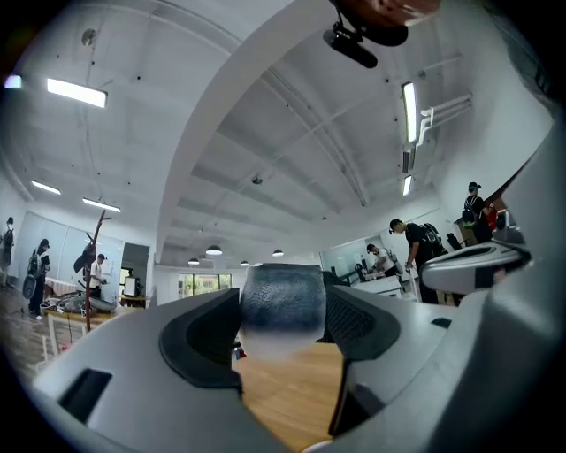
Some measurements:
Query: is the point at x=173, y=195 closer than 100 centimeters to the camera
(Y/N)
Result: N.
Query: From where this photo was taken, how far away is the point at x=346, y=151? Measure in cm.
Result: About 254 centimeters.
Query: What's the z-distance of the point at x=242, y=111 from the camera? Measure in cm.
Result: About 181 centimeters.
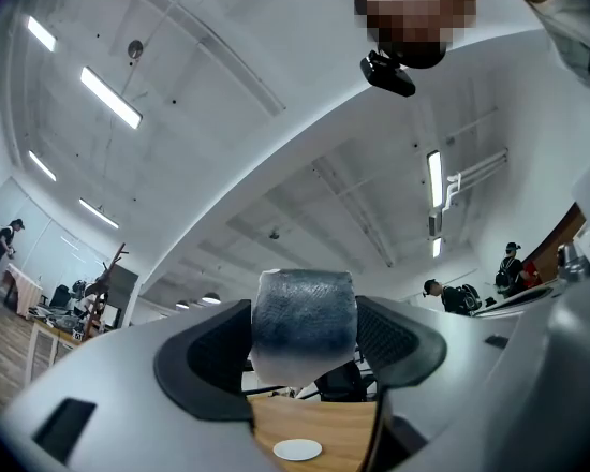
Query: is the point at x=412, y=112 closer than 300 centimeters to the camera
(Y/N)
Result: Y.
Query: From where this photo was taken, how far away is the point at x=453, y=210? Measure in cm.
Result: About 249 centimeters.
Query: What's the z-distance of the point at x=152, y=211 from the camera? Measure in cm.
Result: About 349 centimeters.
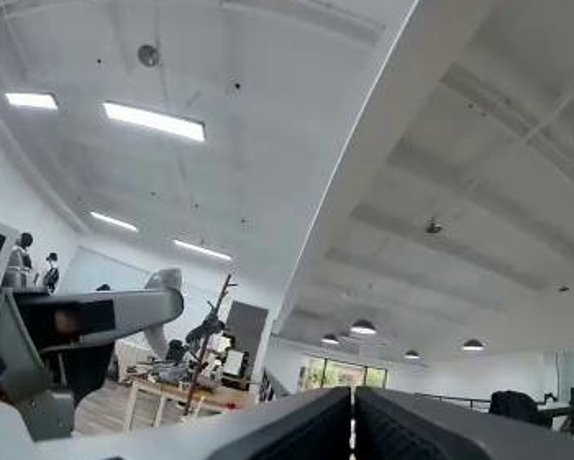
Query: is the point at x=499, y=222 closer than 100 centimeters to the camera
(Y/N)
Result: N.
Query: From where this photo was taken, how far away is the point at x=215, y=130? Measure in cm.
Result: About 351 centimeters.
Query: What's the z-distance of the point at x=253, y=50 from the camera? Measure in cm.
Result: About 238 centimeters.
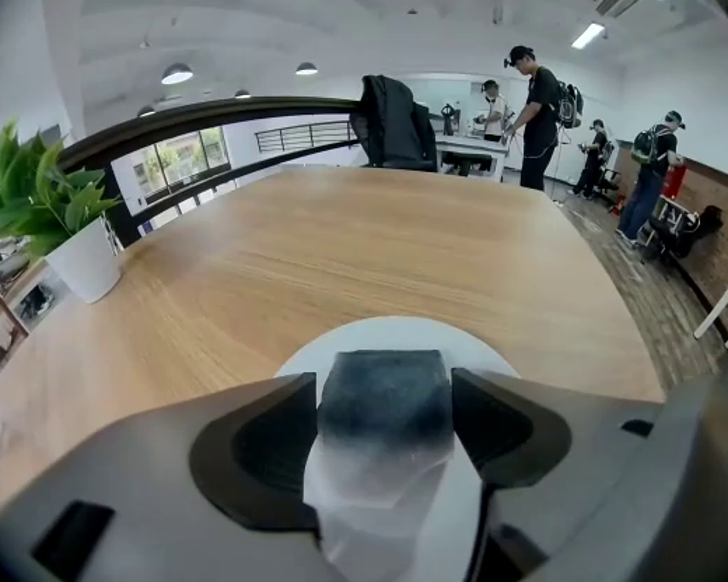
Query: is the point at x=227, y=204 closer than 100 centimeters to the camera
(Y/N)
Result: Y.
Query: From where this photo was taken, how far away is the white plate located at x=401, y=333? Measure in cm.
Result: About 14 centimeters.
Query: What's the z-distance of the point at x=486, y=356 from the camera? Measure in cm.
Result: About 12 centimeters.
